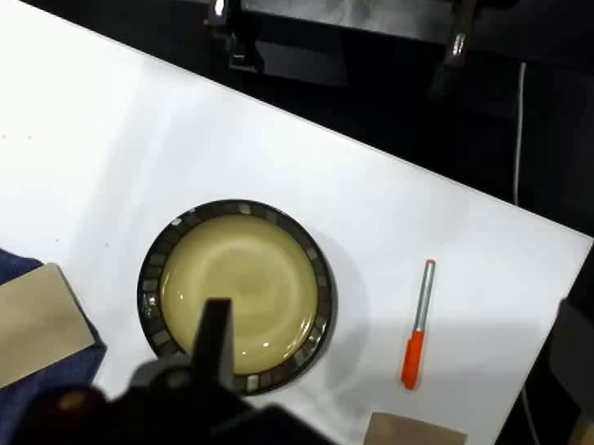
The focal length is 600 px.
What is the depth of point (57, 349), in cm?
63.7
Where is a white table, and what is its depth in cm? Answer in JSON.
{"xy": [23, 146], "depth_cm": 66.1}
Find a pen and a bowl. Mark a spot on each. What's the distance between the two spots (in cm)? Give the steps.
Pen: at (420, 326), depth: about 63.5 cm
Bowl: at (242, 271), depth: about 63.8 cm
Gap across the image: about 19.8 cm
Depth gap = 63.8 - 63.5 = 0.3 cm
Straight-line distance = sqrt(gap across the image^2 + depth gap^2) = sqrt(19.8^2 + 0.3^2) = 19.8 cm
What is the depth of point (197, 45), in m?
1.36
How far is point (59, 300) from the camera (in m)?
0.64
